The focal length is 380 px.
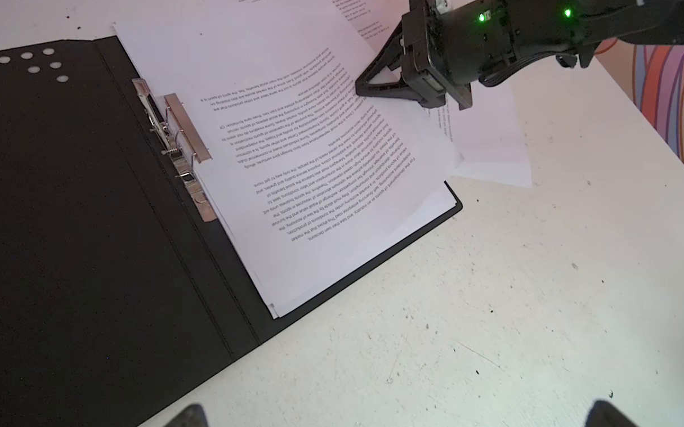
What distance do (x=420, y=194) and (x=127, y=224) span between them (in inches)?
10.12

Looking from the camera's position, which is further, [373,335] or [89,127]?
[89,127]

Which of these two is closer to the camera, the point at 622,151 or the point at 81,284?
the point at 81,284

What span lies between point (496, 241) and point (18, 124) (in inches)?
16.79

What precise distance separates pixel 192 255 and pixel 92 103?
0.158 meters

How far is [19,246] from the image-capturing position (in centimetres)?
29.5

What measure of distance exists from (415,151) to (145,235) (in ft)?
0.863

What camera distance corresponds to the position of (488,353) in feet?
1.074

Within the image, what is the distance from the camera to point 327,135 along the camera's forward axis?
39.4cm

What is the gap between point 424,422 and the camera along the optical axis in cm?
29.4

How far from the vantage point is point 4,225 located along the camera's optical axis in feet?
0.981

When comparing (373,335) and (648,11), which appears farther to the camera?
(373,335)

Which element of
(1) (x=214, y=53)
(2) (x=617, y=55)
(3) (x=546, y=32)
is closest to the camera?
(3) (x=546, y=32)

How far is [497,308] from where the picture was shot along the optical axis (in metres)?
0.349

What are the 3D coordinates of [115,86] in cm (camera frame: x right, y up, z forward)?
(-19.8, 10.6, 36.8)

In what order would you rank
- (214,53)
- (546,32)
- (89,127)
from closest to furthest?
(546,32) → (89,127) → (214,53)

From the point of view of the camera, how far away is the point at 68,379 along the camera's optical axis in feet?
0.875

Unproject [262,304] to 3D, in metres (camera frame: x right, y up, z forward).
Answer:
(-0.060, -0.067, 0.310)

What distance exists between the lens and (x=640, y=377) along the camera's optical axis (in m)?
0.346

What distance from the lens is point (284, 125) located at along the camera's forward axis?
0.387 meters

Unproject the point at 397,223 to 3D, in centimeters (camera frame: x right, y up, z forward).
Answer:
(5.6, -0.9, 36.6)

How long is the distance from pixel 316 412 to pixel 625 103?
0.608 meters

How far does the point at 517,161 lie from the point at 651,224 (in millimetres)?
201
